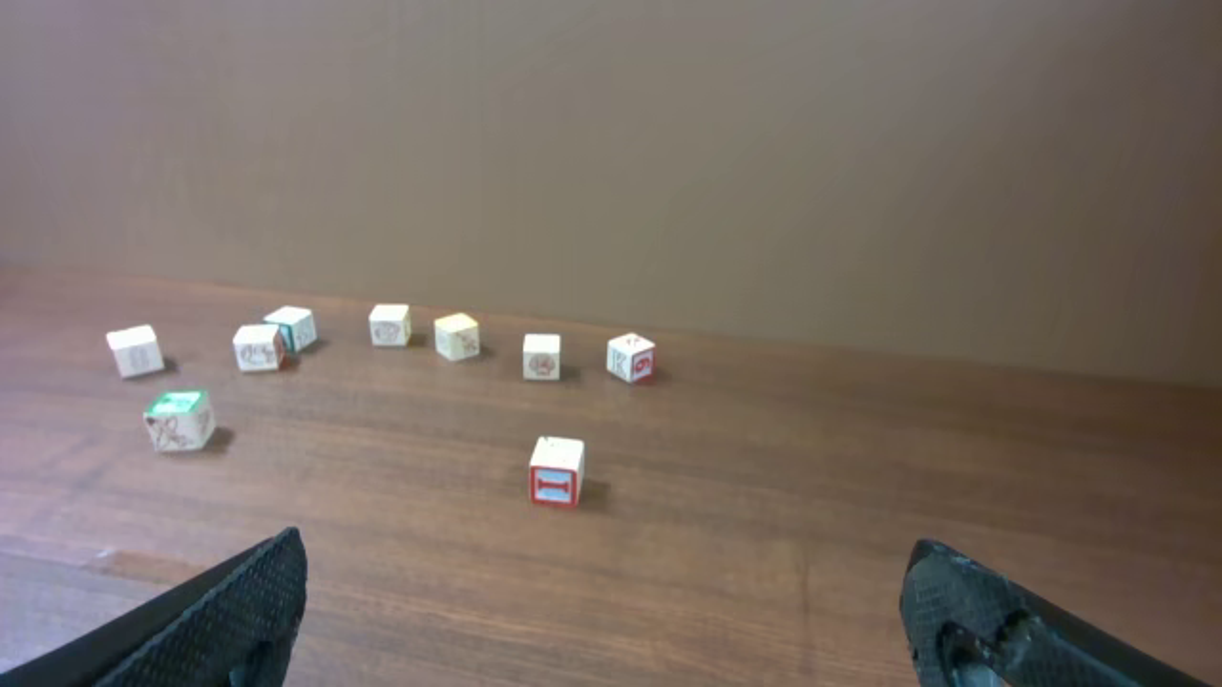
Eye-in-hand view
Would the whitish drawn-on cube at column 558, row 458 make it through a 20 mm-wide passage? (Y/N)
N.
